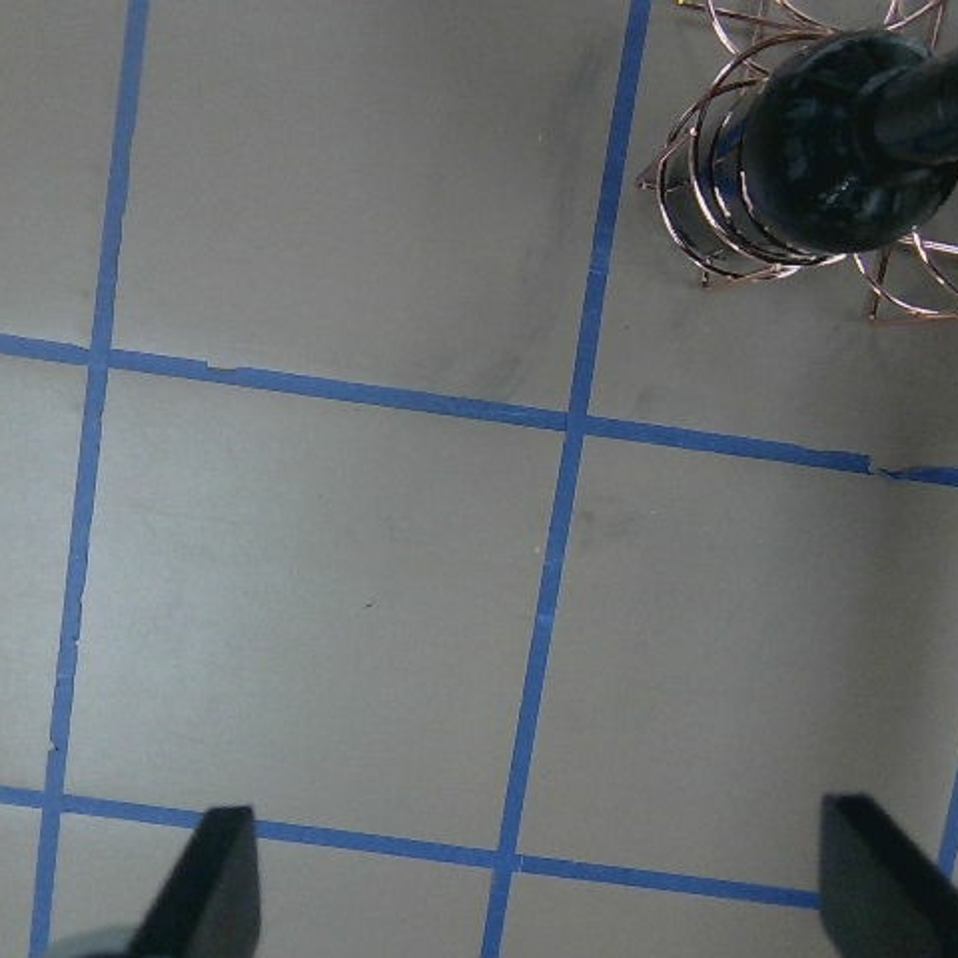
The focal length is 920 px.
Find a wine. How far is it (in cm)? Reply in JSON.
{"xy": [847, 148], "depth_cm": 28.5}
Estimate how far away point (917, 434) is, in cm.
47.5
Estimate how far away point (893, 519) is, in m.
0.48
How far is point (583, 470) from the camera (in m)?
0.48
